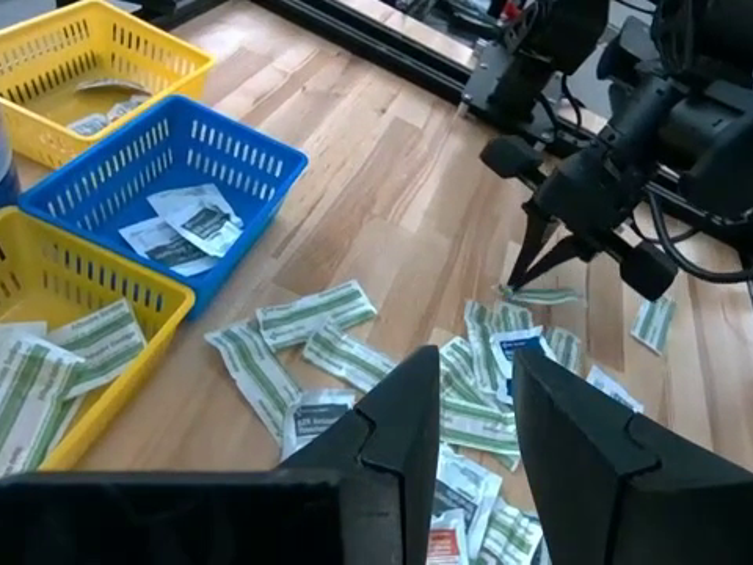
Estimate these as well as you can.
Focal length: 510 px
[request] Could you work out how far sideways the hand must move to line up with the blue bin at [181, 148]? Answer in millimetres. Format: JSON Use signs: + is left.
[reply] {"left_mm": 208}
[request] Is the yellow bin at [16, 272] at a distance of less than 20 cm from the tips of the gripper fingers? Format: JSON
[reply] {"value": false}
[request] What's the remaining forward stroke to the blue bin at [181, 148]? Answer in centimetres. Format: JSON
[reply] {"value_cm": 31.4}
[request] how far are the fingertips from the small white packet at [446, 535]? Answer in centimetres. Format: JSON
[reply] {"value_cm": 23.1}
